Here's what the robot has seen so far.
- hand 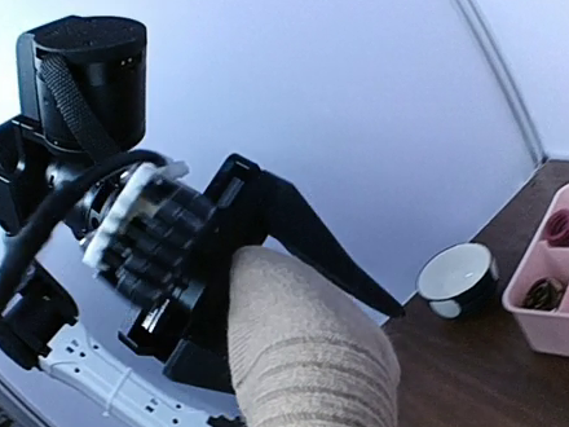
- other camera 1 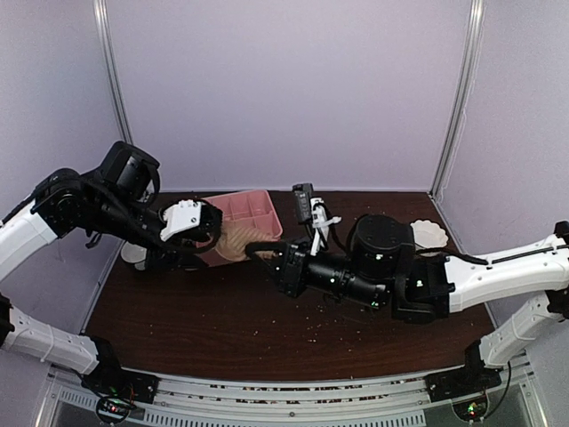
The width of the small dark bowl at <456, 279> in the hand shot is 10.5 cm.
